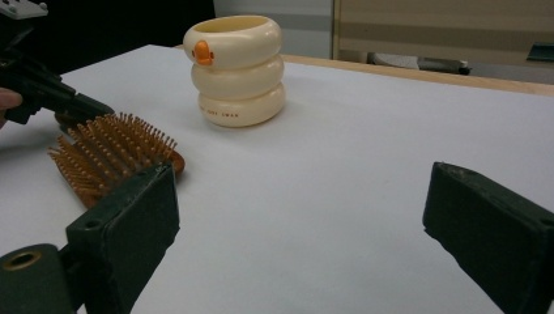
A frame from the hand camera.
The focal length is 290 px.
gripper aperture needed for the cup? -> Approximately 97mm
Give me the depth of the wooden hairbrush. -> Approximately 245mm
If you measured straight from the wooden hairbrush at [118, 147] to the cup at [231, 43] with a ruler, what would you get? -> Approximately 137mm
